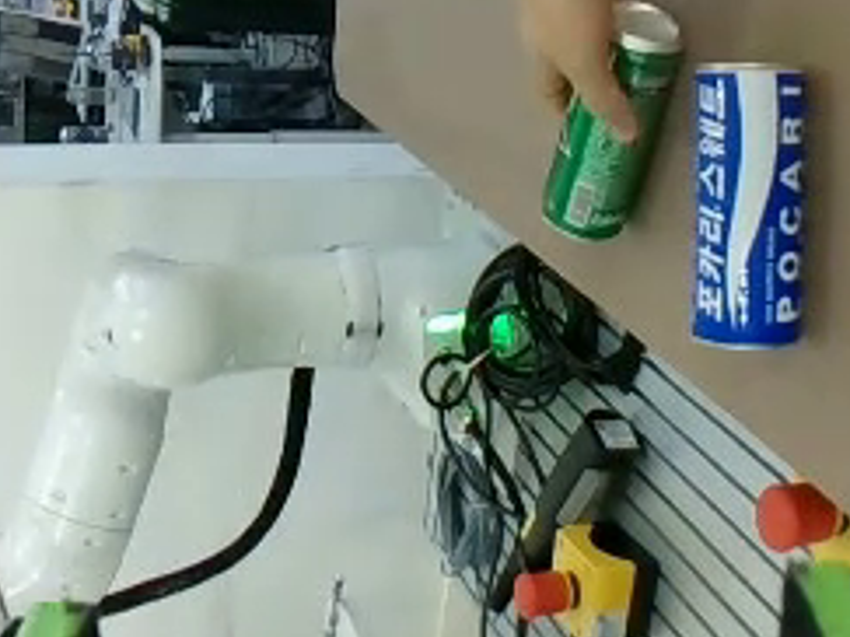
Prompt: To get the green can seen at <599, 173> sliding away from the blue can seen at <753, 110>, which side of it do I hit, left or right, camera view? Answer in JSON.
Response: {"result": "right"}

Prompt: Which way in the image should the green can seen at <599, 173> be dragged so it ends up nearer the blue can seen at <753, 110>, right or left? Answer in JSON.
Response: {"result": "right"}

